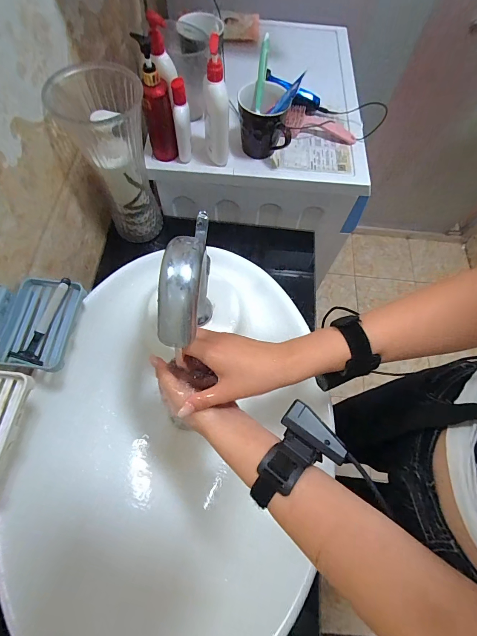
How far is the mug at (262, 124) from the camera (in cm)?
63.0
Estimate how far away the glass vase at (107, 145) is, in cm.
59.1
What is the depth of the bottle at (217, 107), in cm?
56.7
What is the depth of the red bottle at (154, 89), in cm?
56.9
